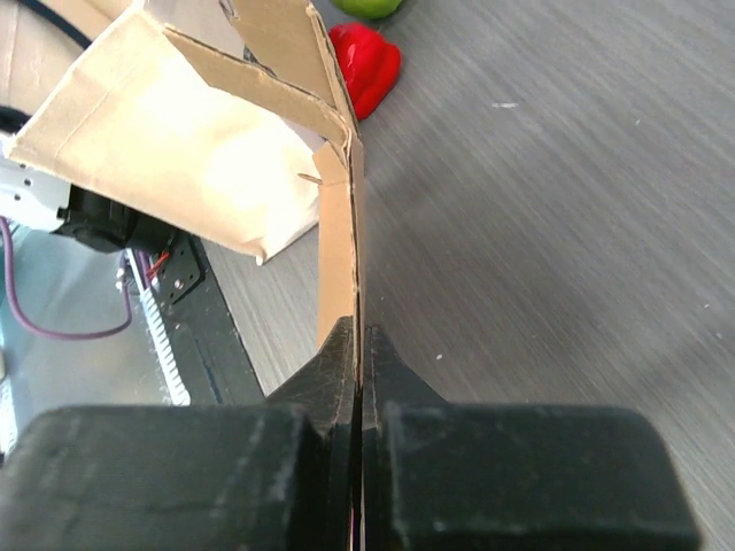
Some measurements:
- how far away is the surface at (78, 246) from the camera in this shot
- approximately 71.8 cm
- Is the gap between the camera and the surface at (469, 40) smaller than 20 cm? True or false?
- false
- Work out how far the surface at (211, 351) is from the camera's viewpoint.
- approximately 53.4 cm
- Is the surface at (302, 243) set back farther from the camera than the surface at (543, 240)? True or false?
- true
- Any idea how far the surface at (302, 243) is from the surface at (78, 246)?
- approximately 45.2 cm
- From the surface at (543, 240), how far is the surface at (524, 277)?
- approximately 3.5 cm
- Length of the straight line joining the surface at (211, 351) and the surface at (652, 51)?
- approximately 52.8 cm
